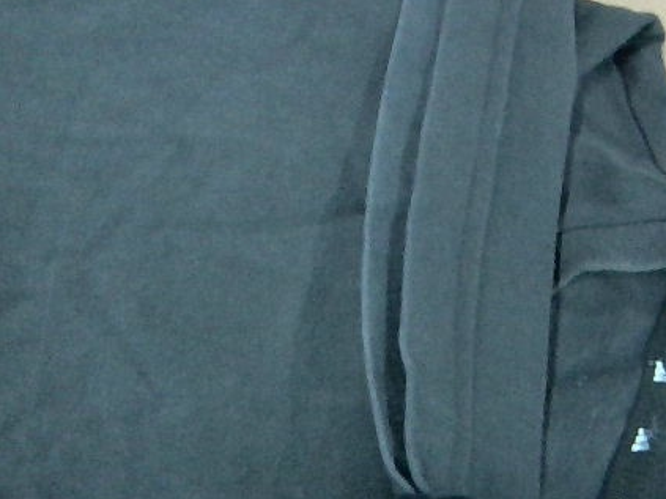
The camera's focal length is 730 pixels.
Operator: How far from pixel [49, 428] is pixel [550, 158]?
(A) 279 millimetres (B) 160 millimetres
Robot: (B) 160 millimetres
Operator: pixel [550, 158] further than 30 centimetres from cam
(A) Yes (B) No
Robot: (B) No
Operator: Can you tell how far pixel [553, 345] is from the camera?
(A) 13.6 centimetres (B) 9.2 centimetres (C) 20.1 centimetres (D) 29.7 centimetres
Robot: (C) 20.1 centimetres
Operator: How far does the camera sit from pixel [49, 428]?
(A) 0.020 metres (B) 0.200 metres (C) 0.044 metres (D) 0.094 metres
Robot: (B) 0.200 metres
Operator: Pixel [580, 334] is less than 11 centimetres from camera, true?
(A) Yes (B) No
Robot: (B) No
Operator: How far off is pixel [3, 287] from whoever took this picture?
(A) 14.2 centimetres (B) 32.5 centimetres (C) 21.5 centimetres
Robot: (C) 21.5 centimetres
